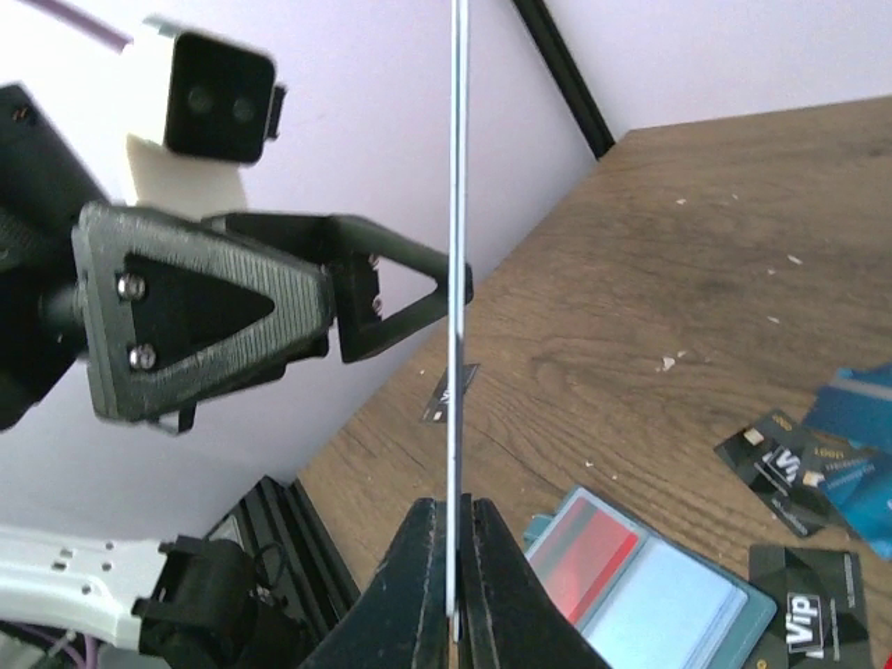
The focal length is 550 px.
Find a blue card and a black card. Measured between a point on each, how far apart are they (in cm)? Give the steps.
Blue card: pixel (859, 491), depth: about 31.2 cm
Black card: pixel (763, 453), depth: about 36.3 cm
Difference across the image: about 2.8 cm
Depth difference = 36.3 - 31.2 = 5.1 cm
Total distance = sqrt(difference across the image^2 + depth difference^2) = sqrt(2.8^2 + 5.1^2) = 5.8 cm
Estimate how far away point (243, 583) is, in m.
0.434
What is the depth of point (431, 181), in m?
0.779
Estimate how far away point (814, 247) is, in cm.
46.1
